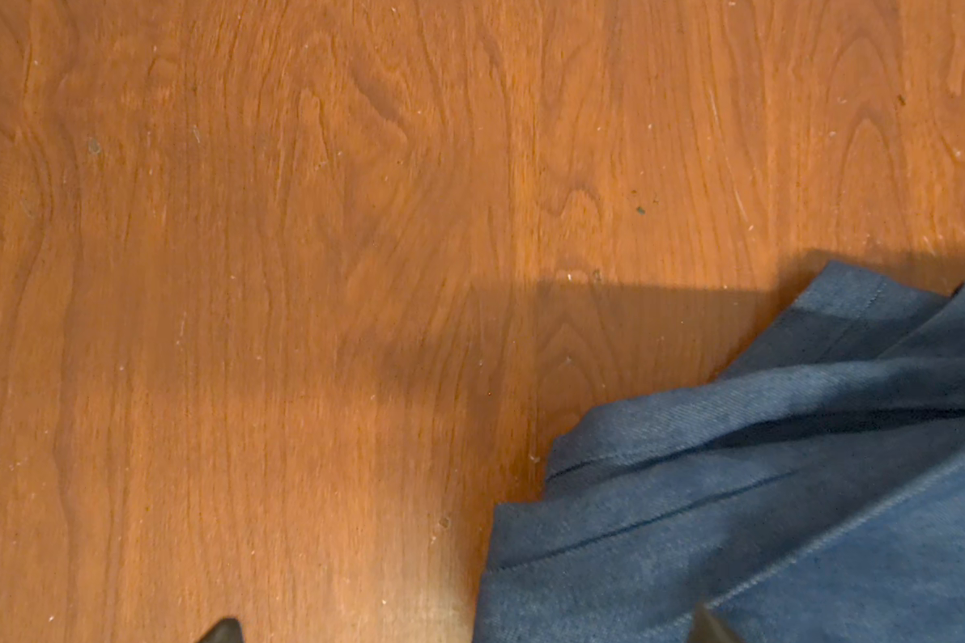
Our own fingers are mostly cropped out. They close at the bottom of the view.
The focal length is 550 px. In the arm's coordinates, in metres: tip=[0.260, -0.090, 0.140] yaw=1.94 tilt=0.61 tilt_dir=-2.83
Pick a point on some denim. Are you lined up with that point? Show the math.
Denim: pixel (959, 518)
Where the gripper would land, going straight down: (451, 504)
Offset right in the picture ≈ 0.153 m
Offset up in the picture ≈ 0.005 m (measured parallel to the ground, though from here the point appears below the landing spot)
Picture right, in the arm's axes = (cos(yaw), sin(yaw)) = (cos(1.94), sin(1.94)) = (-0.361, 0.933)
Picture up, in the arm's axes = (-sin(yaw), cos(yaw)) = (-0.933, -0.361)
Move = offset right × picture right + offset up × picture up = 0.153 × (-0.361, 0.933) + 0.005 × (-0.933, -0.361) = (-0.060, 0.141) m
Target = tip + move = (0.260, -0.090) + (-0.060, 0.141) = (0.200, 0.051) m
Distance to move = √((-0.060)² + 0.141²) = 0.153 m
Lined up (within 0.02 m)? 0.153 ≥ 0.02, so no
